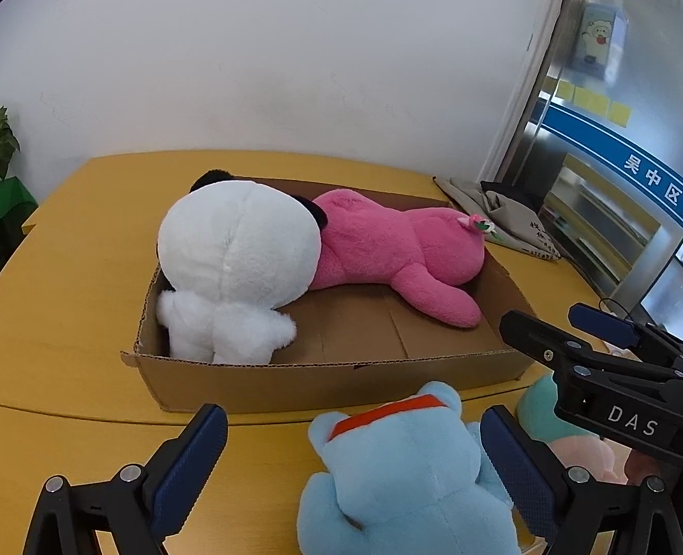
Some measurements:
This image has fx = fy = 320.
<question>What's the 3D distance the red collar seen at 386,411 to the grey cloth bag seen at 502,213? (in meters) Answer in a sentence.</question>
<answer>The actual distance between the red collar seen at 386,411 and the grey cloth bag seen at 502,213 is close to 0.672 m.</answer>
<question>Need the closer of the shallow cardboard box seen at 337,372 and the pink plush seen at 400,259 to the camera. Answer in a sentence.</question>
<answer>Of the shallow cardboard box seen at 337,372 and the pink plush seen at 400,259, nearest the camera position is the shallow cardboard box.</answer>
<question>From the camera, how far is the point at 325,289? (in meters) Answer in a sentence.</question>
<answer>Looking through the camera, the point at 325,289 is about 0.419 m away.</answer>
<question>Distance between the pink plush seen at 400,259 and the shallow cardboard box seen at 337,372 please
(in meters) Answer in a sentence.</question>
<answer>Measured point to point, the pink plush seen at 400,259 and the shallow cardboard box seen at 337,372 are 0.197 m apart.</answer>
